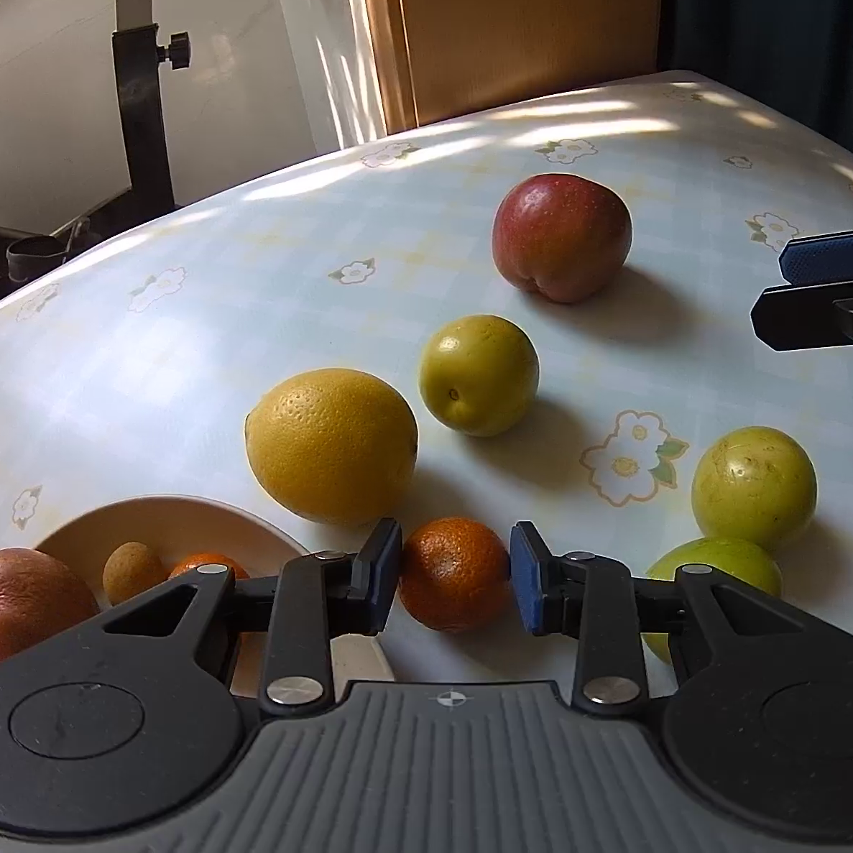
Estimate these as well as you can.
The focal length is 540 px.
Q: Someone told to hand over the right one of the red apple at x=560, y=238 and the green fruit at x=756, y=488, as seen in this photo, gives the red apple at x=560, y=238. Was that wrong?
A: Yes.
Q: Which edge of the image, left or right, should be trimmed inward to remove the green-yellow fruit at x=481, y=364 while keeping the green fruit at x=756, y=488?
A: Left.
